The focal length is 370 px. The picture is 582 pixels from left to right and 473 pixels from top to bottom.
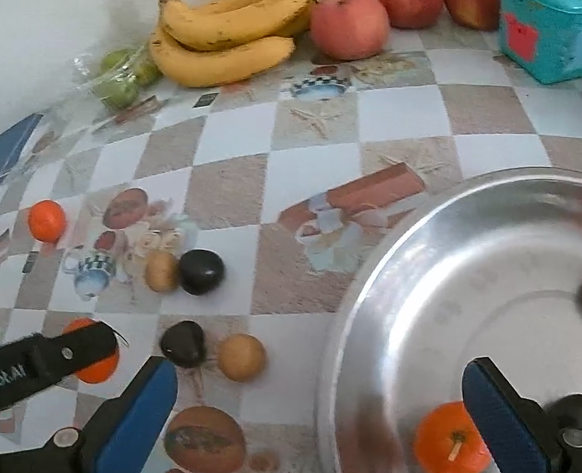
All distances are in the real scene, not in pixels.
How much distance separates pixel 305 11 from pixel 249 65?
79 millimetres

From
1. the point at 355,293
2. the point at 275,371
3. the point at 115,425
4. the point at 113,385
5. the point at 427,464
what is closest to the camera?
the point at 115,425

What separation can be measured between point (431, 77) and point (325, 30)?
0.333ft

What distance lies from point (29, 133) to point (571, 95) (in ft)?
2.45

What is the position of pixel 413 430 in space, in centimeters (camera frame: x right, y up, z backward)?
(5.8, -9.3, -15.2)

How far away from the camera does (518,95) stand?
242mm

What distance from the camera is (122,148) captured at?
346 millimetres

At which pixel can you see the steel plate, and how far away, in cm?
(438, 266), 18.5 cm

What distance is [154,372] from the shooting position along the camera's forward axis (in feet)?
0.32

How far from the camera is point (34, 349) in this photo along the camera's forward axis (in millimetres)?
96

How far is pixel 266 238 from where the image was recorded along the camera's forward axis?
0.24m

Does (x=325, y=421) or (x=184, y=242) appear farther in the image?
(x=184, y=242)

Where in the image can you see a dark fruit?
[573, 410]

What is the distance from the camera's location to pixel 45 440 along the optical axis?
0.20 m

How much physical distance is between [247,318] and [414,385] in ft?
0.34

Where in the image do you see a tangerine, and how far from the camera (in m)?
[448, 443], 0.122 m

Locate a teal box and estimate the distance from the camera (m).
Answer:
[551, 24], 0.194 m

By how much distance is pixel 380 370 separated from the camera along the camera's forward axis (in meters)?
0.17

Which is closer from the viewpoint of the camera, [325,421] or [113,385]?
[325,421]

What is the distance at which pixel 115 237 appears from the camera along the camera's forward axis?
0.935ft

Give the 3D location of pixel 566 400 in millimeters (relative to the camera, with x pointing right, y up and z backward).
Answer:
(127, -75, -122)
